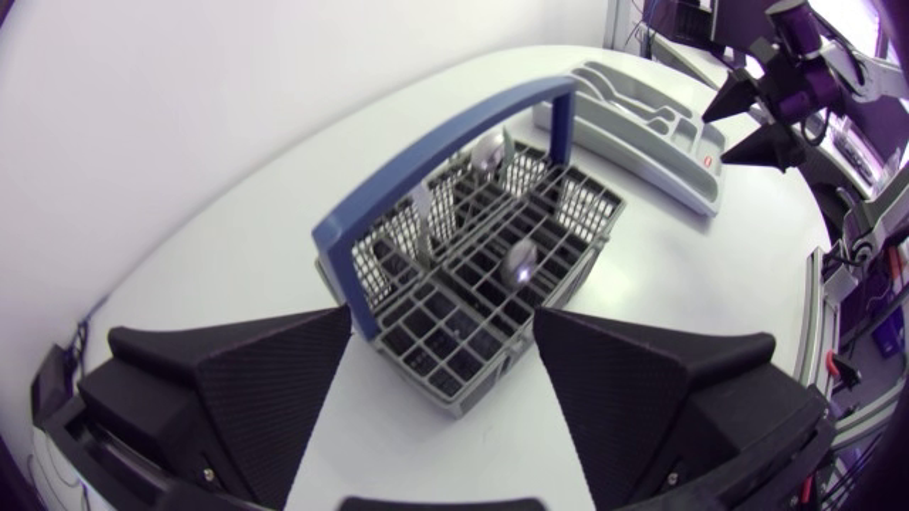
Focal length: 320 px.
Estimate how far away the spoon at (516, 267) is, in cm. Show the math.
True span ≈ 3.3 cm
Opposite edges: (502, 282), (537, 246)
Span in the image = √((537 − 502)² + (282 − 246)²) = 50 px
Distance = focal length × true span ÷ span in the image = 320 × 3.3 ÷ 50 = 21.1 cm
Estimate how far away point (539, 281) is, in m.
0.203
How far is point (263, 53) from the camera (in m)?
0.418
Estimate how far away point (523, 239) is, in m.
0.214
